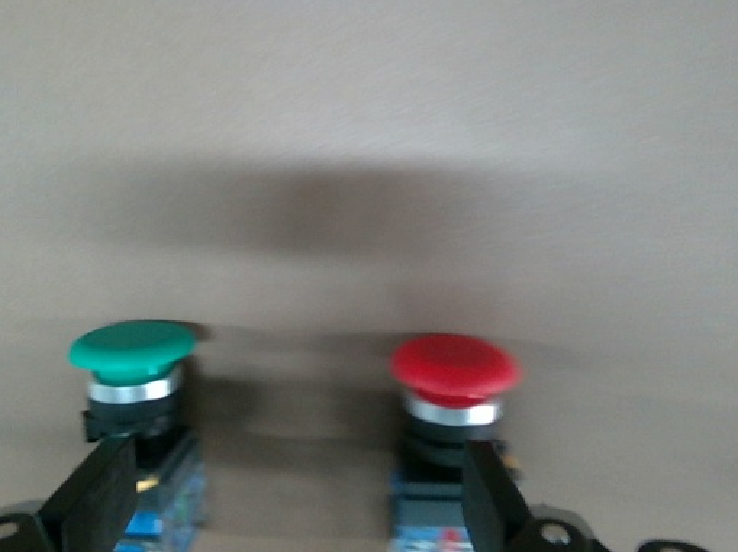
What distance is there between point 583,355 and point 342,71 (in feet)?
0.418

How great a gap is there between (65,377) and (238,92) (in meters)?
0.122

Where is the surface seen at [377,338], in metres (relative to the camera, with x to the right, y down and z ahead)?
(0.003, 0.022, 0.199)

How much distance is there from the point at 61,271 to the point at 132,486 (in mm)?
87

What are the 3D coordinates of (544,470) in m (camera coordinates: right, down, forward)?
(0.063, 0.070, 0.208)

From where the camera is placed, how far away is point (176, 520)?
0.187 m

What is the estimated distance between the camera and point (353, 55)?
181 mm

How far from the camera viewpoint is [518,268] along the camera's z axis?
0.194 meters

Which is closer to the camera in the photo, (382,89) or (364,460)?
(382,89)

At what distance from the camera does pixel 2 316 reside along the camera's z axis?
198 mm

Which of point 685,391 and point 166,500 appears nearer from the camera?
point 166,500

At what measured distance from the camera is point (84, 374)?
0.202m

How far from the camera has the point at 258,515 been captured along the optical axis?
0.695 ft

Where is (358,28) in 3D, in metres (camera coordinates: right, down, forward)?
(-0.003, -0.081, 0.179)

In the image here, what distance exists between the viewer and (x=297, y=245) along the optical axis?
0.193 metres

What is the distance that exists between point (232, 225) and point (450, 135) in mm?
80

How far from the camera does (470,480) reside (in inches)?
5.60

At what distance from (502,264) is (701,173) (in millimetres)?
71

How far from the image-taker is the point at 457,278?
195 mm

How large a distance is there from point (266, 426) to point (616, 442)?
4.95 inches
